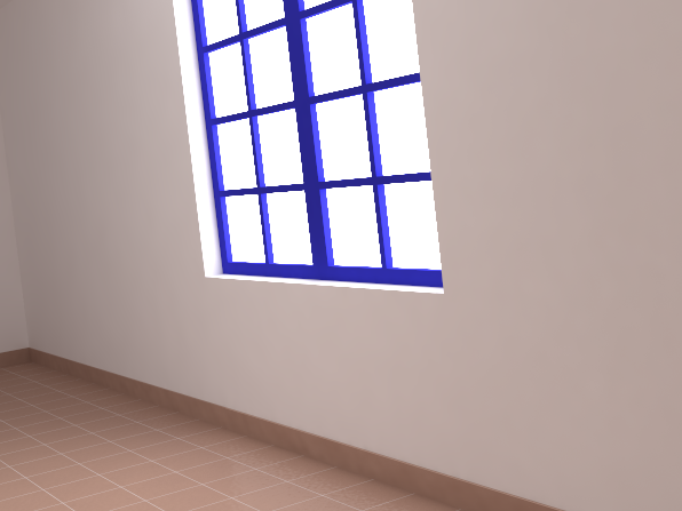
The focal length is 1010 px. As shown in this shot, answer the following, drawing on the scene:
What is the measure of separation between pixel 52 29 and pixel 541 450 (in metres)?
4.23

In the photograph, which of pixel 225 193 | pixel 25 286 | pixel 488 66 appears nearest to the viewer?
pixel 488 66

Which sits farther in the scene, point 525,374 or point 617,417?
point 525,374

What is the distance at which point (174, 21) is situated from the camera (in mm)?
4631

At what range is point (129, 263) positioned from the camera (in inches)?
216

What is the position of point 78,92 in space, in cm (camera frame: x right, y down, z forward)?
(-153, -95, 577)

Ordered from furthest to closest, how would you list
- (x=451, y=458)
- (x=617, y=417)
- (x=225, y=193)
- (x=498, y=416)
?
1. (x=225, y=193)
2. (x=451, y=458)
3. (x=498, y=416)
4. (x=617, y=417)

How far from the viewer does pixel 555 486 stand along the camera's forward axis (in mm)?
3028

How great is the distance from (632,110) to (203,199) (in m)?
2.53

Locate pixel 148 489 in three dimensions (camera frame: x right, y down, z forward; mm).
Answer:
(-744, 902, 3919)

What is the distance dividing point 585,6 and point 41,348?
17.4 feet

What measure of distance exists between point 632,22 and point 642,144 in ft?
1.01

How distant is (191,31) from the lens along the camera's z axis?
4.67 metres

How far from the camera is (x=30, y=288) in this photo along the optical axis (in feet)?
23.1

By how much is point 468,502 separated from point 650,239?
3.85 ft

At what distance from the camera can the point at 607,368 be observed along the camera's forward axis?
280 centimetres

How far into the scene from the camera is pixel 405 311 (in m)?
3.50

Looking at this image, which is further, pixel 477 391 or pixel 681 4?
pixel 477 391

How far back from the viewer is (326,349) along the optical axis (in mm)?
3946

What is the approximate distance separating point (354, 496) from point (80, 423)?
2052mm

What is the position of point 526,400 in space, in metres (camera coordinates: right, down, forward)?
(0.55, 0.43, 3.07)

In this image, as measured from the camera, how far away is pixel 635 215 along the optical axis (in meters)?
2.64

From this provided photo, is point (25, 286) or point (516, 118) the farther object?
point (25, 286)
